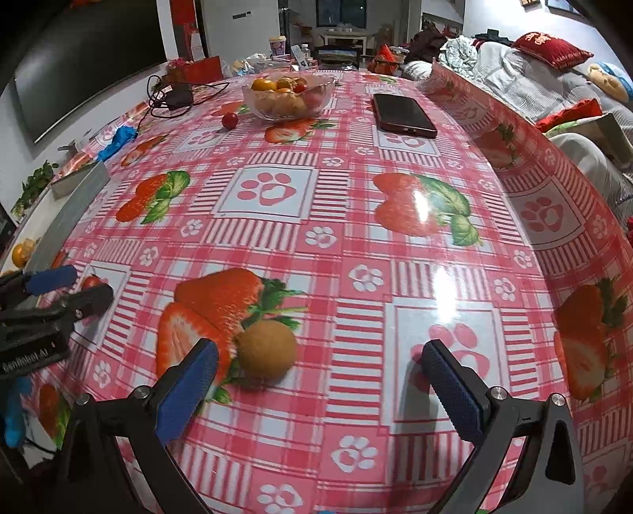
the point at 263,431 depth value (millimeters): 91
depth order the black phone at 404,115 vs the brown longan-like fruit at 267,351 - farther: black phone
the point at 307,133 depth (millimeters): 244
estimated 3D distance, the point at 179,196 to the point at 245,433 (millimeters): 196
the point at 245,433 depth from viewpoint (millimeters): 91
